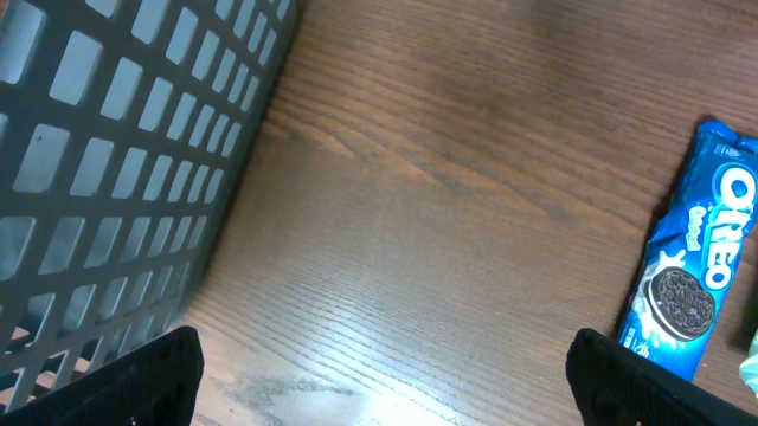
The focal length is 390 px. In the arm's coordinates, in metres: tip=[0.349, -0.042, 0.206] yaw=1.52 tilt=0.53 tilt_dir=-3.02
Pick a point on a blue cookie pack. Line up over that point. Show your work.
Blue cookie pack: pixel (693, 250)
Where the gripper would land: (407, 273)
Error right in the picture ≈ 0.195 m
Error up in the picture ≈ 0.021 m
Picture right, in the arm's axes = (cos(yaw), sin(yaw)) = (cos(1.52), sin(1.52)) = (0.051, 0.999)
Picture up, in the arm's axes = (-sin(yaw), cos(yaw)) = (-0.999, 0.051)
Move = error right × picture right + error up × picture up = 0.195 × (0.051, 0.999) + 0.021 × (-0.999, 0.051) = (-0.011, 0.196) m
New position = tip + move = (0.349, -0.042) + (-0.011, 0.196) = (0.338, 0.154) m
Distance to move = √((-0.011)² + 0.196²) = 0.196 m
Lined up before the move (within 0.02 m)? 0.196 ≥ 0.02, so no
